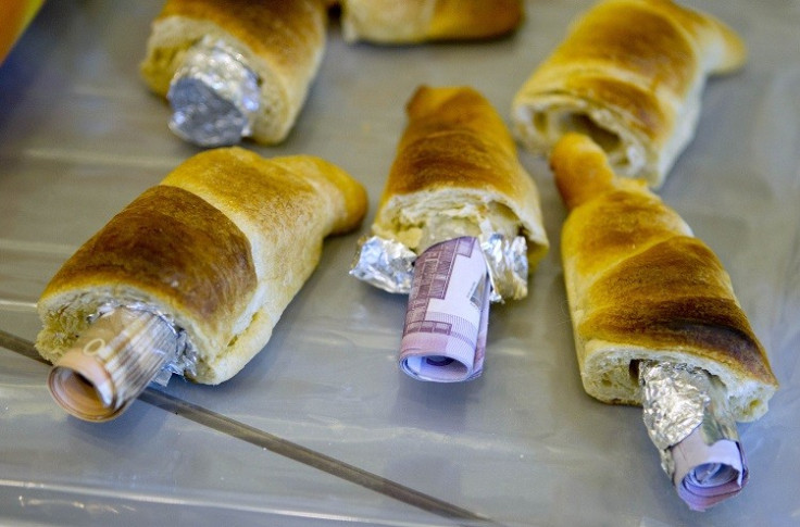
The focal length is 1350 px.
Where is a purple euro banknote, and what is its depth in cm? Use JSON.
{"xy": [447, 313], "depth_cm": 36.5}
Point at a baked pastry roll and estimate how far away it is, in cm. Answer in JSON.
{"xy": [209, 252], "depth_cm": 35.5}
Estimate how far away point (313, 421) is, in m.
0.37
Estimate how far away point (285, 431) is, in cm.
36.6
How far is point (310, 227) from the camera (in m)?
0.40
